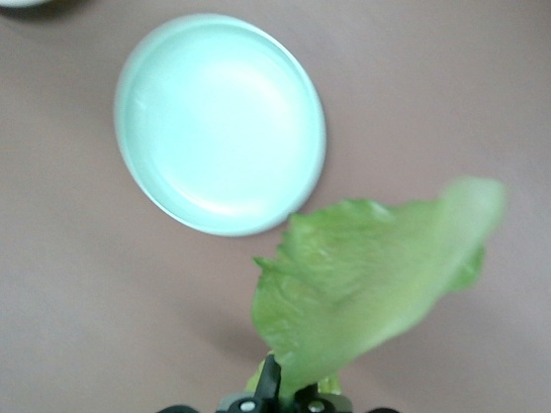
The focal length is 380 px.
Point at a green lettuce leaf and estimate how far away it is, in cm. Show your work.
Pixel: (361, 267)
Opposite edges: (347, 201), (410, 327)
Size in the image = √((410 − 347)² + (327 − 201)²) = 141 px
Actual size ≈ 6.1 cm
Depth = focal length × actual size / size in the image = 380 × 6.1 / 141 = 16.4 cm
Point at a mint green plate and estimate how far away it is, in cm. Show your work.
Pixel: (221, 123)
Opposite edges: (139, 44), (300, 205)
Size in the image = √((300 − 139)² + (205 − 44)²) = 228 px
Actual size ≈ 20.7 cm
Depth = focal length × actual size / size in the image = 380 × 20.7 / 228 = 34.5 cm
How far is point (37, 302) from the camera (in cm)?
47.2
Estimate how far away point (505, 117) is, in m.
0.36
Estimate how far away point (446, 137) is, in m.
0.37
